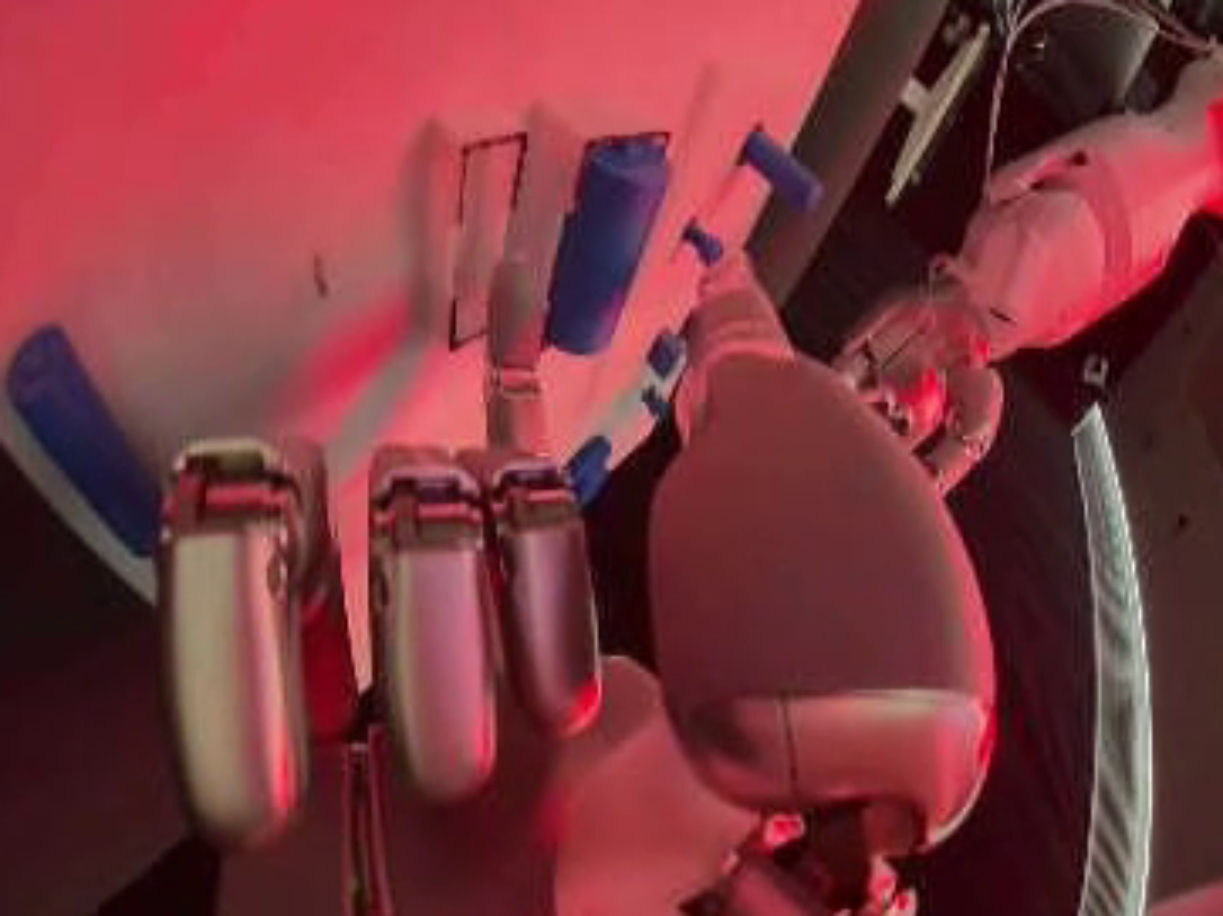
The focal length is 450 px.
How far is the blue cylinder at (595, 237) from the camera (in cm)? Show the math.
Real size ≈ 2.7 cm
Edges: (567, 229), (648, 252)
Size in the image = √((648 − 567)² + (252 − 229)²) = 84 px
Depth = focal length × real size / size in the image = 450 × 2.7 / 84 = 14.5 cm
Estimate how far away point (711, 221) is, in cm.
25.0
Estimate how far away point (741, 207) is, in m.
0.28
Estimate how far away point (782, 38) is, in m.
0.19
